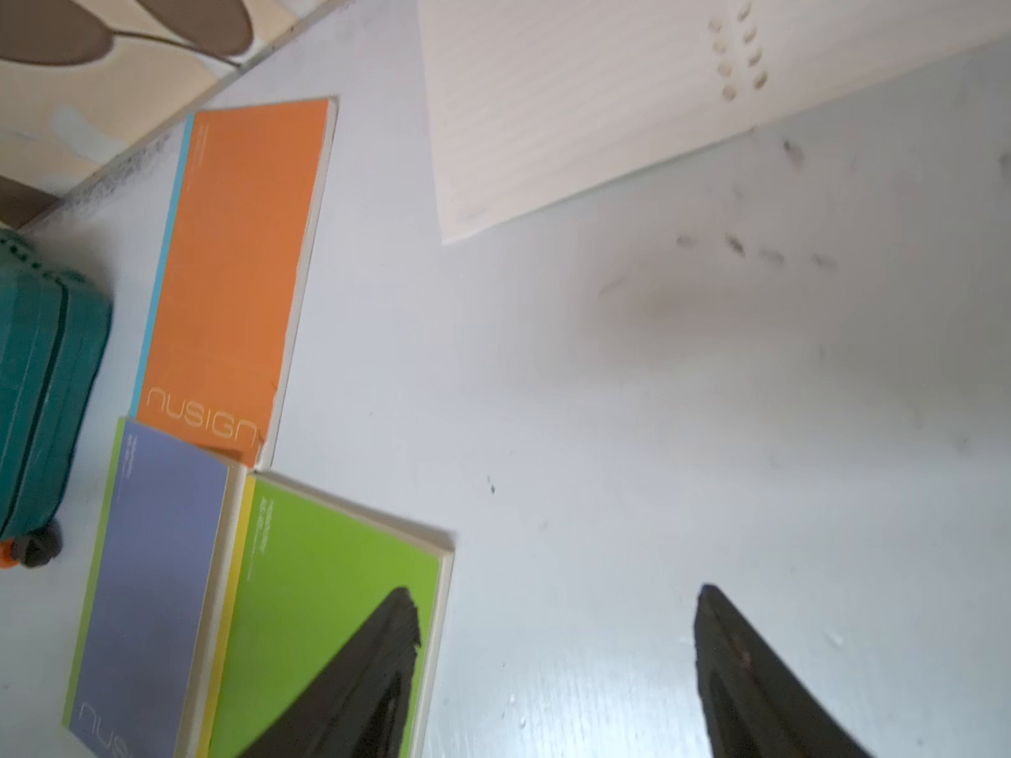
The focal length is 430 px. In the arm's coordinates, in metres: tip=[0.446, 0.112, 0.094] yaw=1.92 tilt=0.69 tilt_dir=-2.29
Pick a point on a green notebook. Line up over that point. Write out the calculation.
Green notebook: at (320, 561)
Spot straight below the gripper: (620, 536)
Offset right in the image ≈ -0.163 m
Offset up in the image ≈ -0.027 m
Image right, in the arm's axes = (cos(yaw), sin(yaw)) = (cos(1.92), sin(1.92)) = (-0.342, 0.940)
Image up, in the arm's axes = (-sin(yaw), cos(yaw)) = (-0.940, -0.342)
Move = offset right * image right + offset up * image up = -0.163 * (-0.342, 0.940) + (-0.027) * (-0.940, -0.342) = (0.081, -0.144) m
Target = tip + move = (0.446, 0.112) + (0.081, -0.144) = (0.527, -0.032) m
Length of the move = sqrt(0.081^2 + (-0.144)^2) = 0.165 m
Lined up to begin with (within 0.02 m)? 0.165 >= 0.02, so no
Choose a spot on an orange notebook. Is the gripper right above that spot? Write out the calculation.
Orange notebook: at (253, 153)
Spot straight below the gripper: (620, 536)
Offset right in the image ≈ -0.242 m
Offset up in the image ≈ 0.210 m
Image right, in the arm's axes = (cos(yaw), sin(yaw)) = (cos(1.92), sin(1.92)) = (-0.342, 0.940)
Image up, in the arm's axes = (-sin(yaw), cos(yaw)) = (-0.940, -0.342)
Move = offset right * image right + offset up * image up = -0.242 * (-0.342, 0.940) + 0.210 * (-0.940, -0.342) = (-0.115, -0.299) m
Target = tip + move = (0.446, 0.112) + (-0.115, -0.299) = (0.331, -0.187) m
Length of the move = sqrt((-0.115)^2 + (-0.299)^2) = 0.320 m
Lined up (within 0.02 m)? 0.320 >= 0.02, so no
